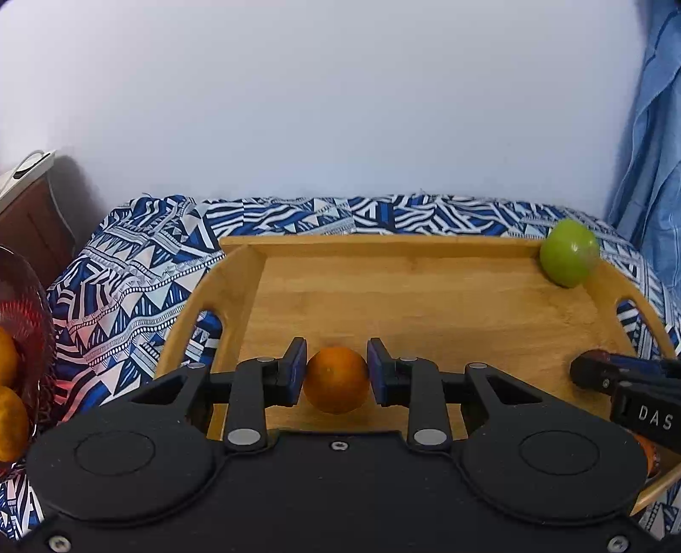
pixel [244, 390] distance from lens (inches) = 3.1
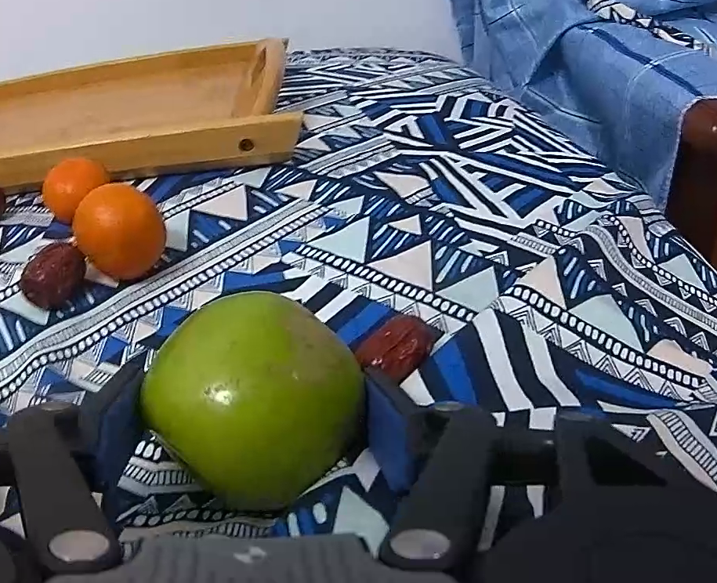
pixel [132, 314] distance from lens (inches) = 8.4
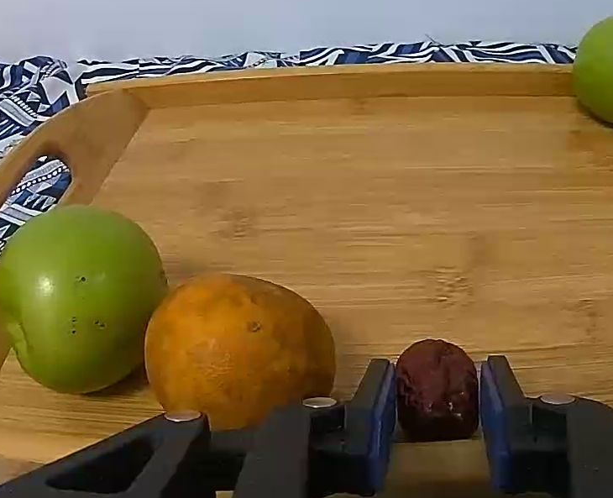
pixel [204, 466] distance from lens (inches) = 3.7
